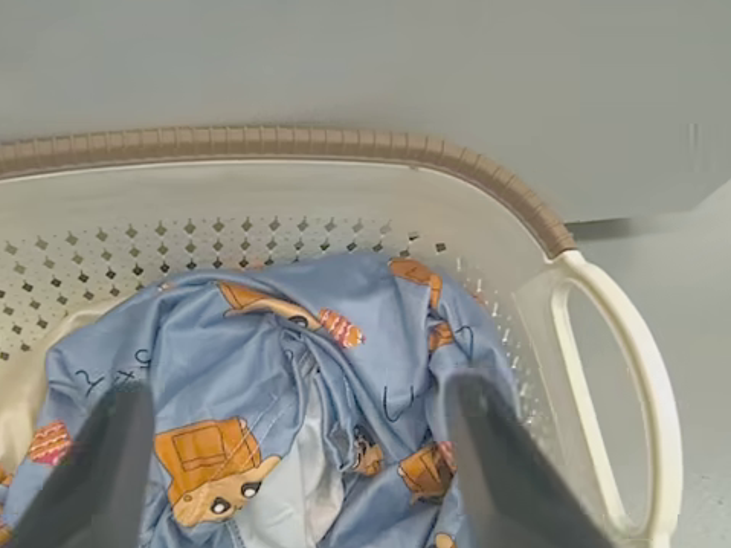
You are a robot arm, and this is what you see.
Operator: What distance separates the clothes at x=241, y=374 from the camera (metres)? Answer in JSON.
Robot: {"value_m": 0.276}
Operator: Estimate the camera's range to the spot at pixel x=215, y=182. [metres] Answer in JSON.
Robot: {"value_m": 0.273}
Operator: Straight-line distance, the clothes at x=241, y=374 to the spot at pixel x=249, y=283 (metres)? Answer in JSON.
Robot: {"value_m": 0.039}
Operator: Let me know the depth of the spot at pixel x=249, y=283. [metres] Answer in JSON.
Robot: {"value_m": 0.295}
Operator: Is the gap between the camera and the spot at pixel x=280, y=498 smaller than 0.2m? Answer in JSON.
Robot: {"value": false}
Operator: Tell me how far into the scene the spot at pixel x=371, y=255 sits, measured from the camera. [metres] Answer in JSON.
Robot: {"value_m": 0.310}
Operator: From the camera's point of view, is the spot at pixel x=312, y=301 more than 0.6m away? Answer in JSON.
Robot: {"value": false}
